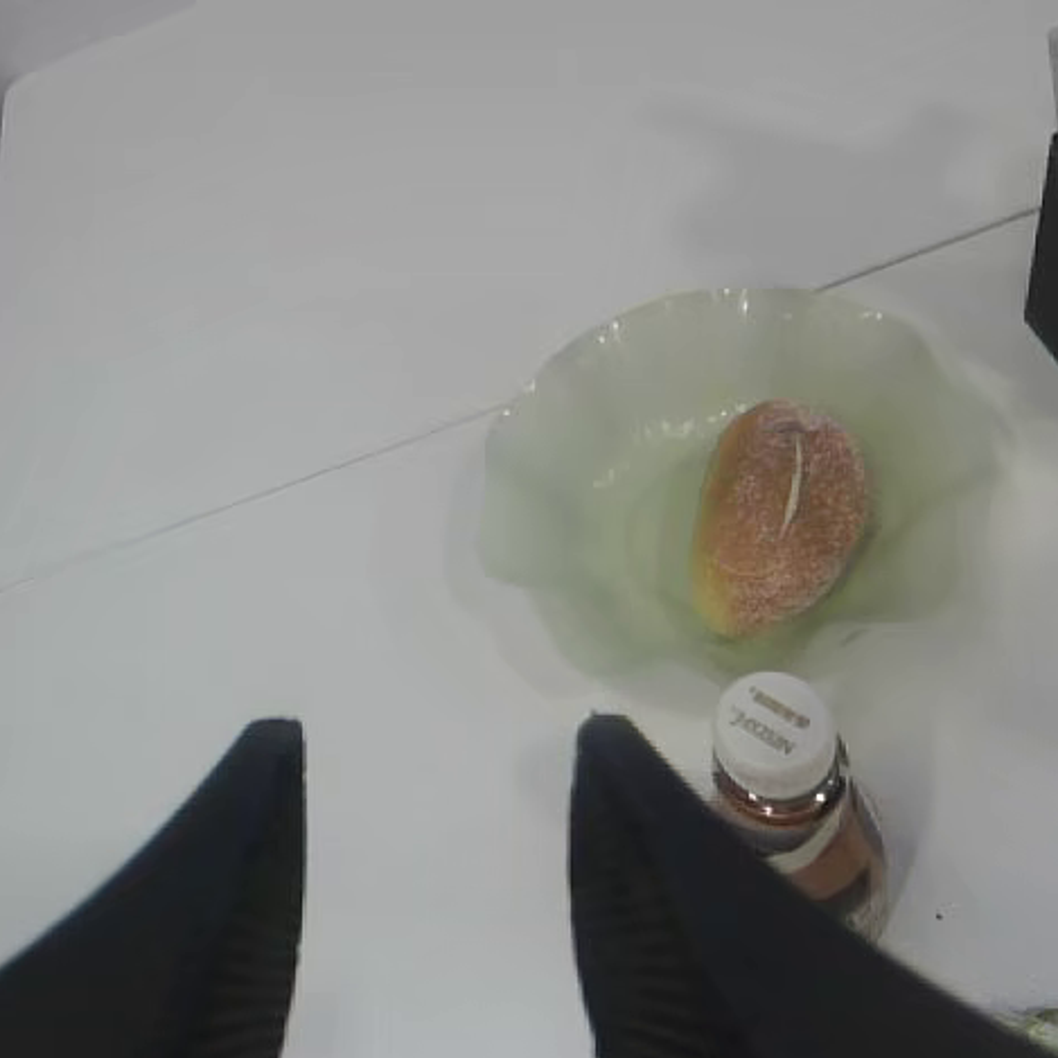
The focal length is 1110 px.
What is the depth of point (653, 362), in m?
0.56
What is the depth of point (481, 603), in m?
0.55
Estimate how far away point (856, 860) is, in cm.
34.2
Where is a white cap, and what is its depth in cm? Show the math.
Position in the image: (777, 738)
Edges: (732, 777), (815, 694)
Span in the image = √((815 - 732)² + (777 - 694)²) = 117 px
True span ≈ 3.2 cm
Depth = focal length · true span / span in the image = 1110 · 3.2 / 117 = 30.4 cm
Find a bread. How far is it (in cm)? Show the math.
Position in the image: (781, 529)
Edges: (761, 631), (803, 407)
Span in the image = √((803 - 761)² + (631 - 407)²) = 228 px
True span ≈ 10.0 cm
Depth = focal length · true span / span in the image = 1110 · 10.0 / 228 = 48.7 cm
